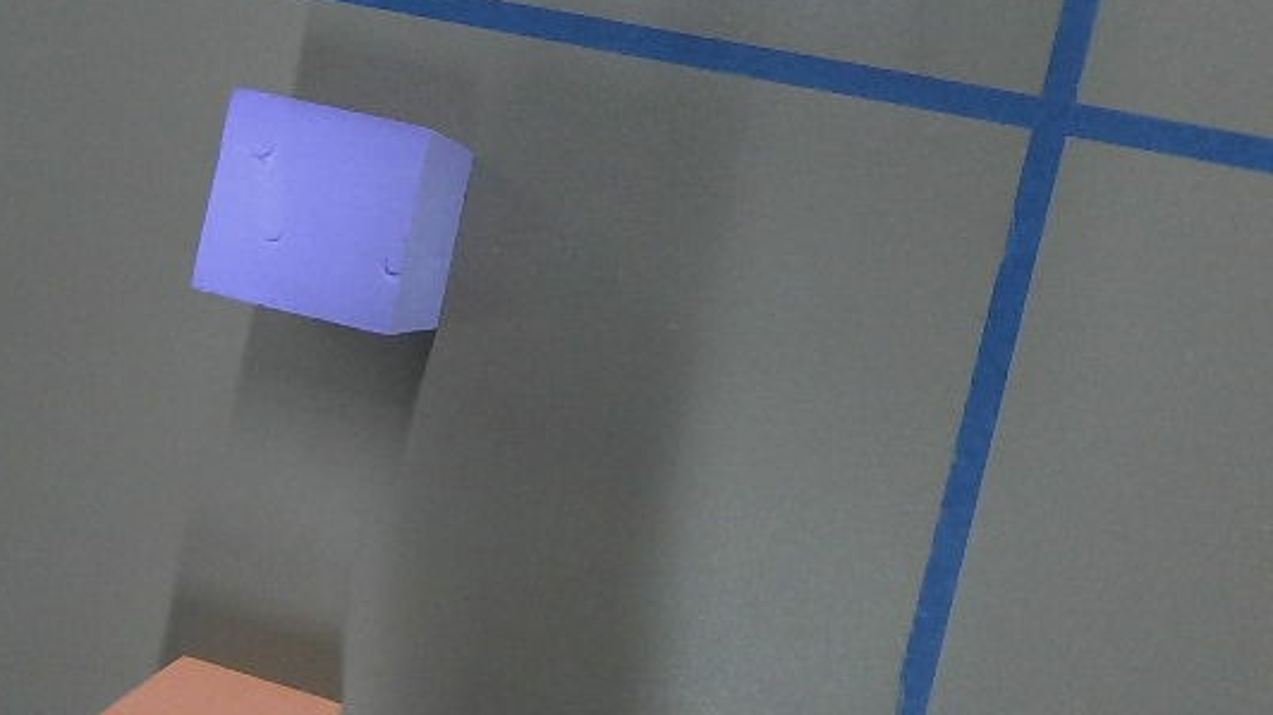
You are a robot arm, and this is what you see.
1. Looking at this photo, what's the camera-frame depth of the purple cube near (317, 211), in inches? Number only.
12.4
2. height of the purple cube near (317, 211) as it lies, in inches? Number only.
2.5
